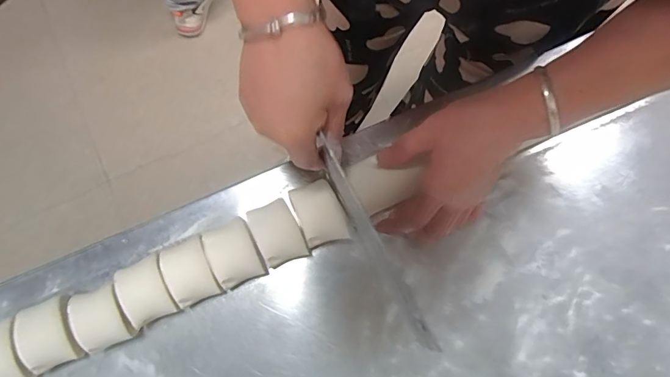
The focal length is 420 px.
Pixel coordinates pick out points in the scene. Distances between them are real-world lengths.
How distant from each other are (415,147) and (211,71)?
103.6 centimetres

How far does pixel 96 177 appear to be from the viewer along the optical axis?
116.5cm

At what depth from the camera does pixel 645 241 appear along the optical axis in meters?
0.403

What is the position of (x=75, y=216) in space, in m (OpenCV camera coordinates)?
(-0.696, 0.076, 1.120)

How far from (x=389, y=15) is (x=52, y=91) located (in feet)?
3.696

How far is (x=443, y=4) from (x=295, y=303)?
34.2 centimetres

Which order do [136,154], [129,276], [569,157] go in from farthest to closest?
[136,154], [569,157], [129,276]

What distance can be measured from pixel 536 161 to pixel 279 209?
0.828ft

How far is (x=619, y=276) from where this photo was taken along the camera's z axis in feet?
1.289

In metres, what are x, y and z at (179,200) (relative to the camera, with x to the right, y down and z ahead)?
(-0.427, 0.033, 1.145)

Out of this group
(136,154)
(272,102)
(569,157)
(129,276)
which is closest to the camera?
(272,102)

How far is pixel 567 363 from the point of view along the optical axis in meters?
0.375

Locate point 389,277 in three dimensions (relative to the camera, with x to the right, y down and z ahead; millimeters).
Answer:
(50, 83, 389)

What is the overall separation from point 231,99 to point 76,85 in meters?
0.471

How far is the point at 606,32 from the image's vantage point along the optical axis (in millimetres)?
288

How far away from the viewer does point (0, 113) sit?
48.19 inches

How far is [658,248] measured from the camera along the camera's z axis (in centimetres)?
40.0

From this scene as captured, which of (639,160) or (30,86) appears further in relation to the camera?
(30,86)

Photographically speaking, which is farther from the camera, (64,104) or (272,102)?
(64,104)

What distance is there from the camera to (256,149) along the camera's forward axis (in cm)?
115.7

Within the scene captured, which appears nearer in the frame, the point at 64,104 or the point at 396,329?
the point at 396,329

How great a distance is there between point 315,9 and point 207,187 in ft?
3.122

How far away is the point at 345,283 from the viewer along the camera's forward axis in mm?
394
